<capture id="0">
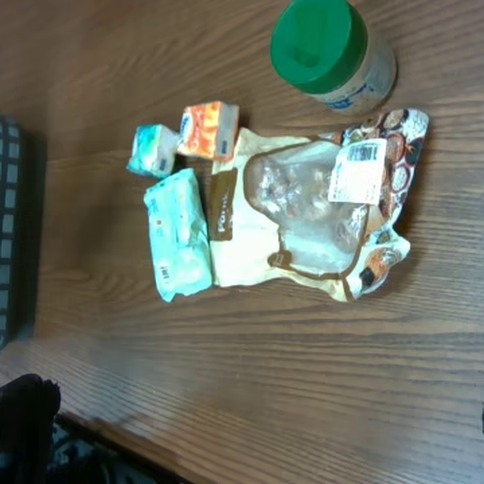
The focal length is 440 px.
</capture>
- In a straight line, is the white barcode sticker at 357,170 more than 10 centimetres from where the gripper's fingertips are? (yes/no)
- yes
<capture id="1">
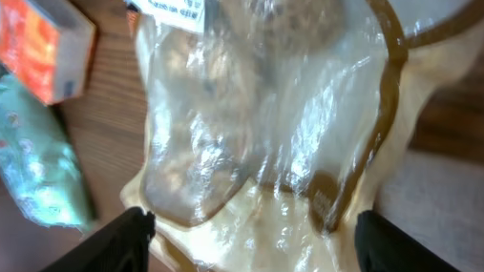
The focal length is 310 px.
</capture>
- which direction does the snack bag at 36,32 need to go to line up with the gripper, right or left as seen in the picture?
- right
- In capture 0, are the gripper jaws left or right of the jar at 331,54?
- left
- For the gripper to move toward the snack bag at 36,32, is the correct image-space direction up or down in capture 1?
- up
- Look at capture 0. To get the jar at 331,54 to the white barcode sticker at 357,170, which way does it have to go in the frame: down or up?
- down
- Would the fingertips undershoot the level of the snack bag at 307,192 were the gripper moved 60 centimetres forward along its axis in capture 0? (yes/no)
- no
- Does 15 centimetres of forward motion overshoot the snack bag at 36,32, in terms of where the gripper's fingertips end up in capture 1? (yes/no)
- yes
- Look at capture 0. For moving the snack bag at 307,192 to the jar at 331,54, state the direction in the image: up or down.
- up
